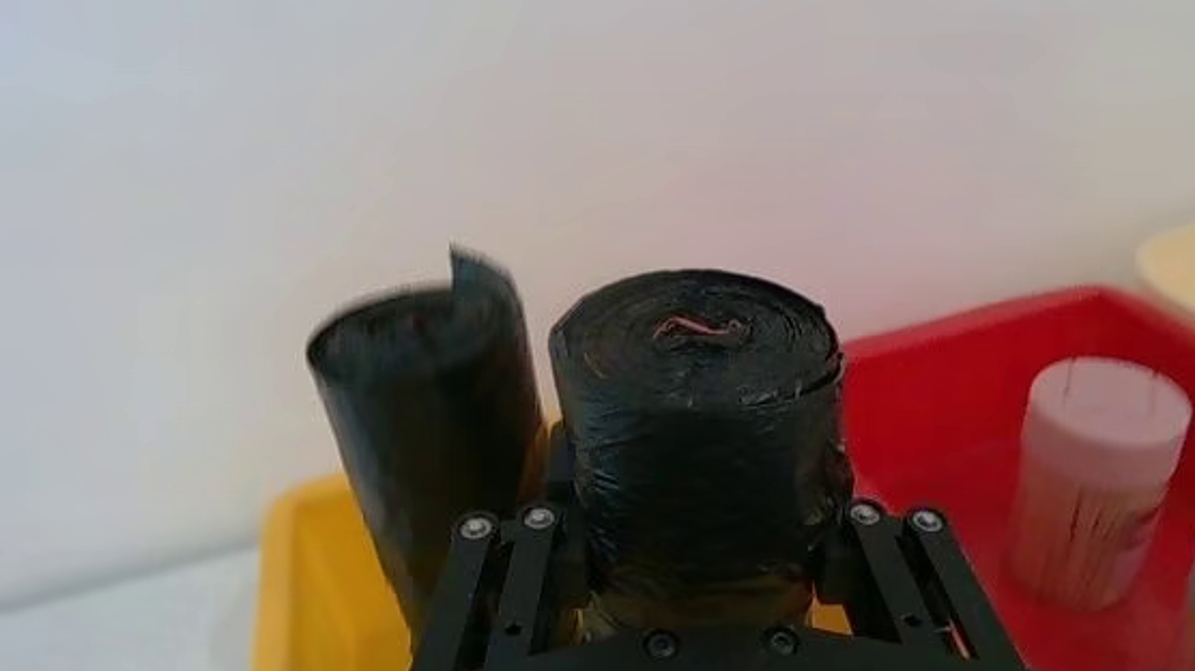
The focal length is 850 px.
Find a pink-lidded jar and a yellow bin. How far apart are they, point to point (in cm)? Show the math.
Pink-lidded jar: pixel (1105, 424), depth ≈ 27.5 cm
Yellow bin: pixel (332, 654), depth ≈ 28.7 cm
Difference across the image ≈ 26.9 cm
Depth difference = 28.7 - 27.5 = 1.2 cm
Straight-line distance = sqrt(difference across the image^2 + depth difference^2) = sqrt(26.9^2 + 1.2^2) = 26.9 cm
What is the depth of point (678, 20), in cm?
33.8
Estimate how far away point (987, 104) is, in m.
0.403
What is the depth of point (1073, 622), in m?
0.308
